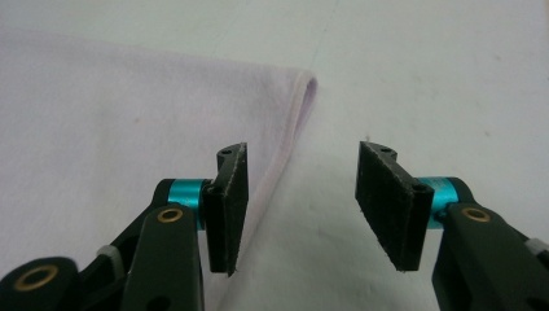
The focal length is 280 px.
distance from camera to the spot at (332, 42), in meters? I'd say 0.183 meters.
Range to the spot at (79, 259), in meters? I'd say 0.128 meters.
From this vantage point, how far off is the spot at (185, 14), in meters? I'd estimate 0.229 meters.
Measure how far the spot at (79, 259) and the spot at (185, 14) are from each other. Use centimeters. I get 19.2 centimeters.
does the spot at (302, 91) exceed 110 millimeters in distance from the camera yes
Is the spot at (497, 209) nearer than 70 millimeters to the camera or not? no
